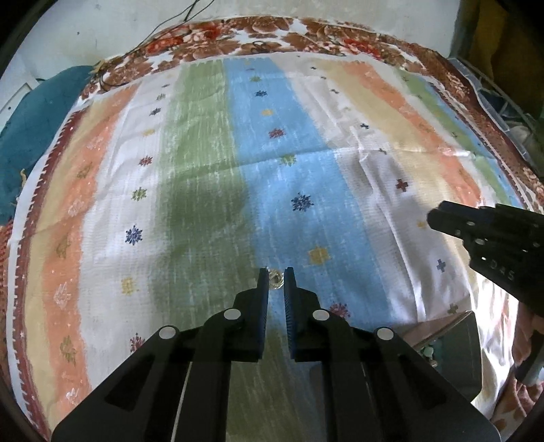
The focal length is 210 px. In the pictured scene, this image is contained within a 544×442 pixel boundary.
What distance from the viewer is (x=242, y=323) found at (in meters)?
0.075

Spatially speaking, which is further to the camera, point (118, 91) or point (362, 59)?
point (362, 59)

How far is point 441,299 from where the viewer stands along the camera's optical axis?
169 millimetres

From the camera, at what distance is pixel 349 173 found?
0.775 ft

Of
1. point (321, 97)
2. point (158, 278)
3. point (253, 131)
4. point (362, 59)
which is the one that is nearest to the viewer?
point (158, 278)

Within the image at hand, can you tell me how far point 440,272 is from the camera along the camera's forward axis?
181 millimetres

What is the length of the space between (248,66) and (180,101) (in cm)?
18.8

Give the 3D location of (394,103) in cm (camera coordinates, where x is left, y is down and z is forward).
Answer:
(-26.3, -26.6, 35.0)

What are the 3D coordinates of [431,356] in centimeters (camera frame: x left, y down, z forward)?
(-16.0, 13.5, 13.6)

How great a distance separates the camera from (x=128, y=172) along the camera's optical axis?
228 millimetres

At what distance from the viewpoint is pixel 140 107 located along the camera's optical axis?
0.964ft

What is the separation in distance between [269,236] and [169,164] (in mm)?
161

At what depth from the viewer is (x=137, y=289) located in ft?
0.531

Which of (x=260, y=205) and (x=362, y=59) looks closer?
(x=260, y=205)

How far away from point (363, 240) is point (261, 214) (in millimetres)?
108

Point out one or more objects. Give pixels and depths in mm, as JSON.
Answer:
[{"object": "striped cloth", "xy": [210, 176], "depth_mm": 230}, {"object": "small gold earring", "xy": [274, 279], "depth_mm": 182}]

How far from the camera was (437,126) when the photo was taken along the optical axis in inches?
13.35

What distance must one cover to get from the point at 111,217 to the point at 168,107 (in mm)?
218
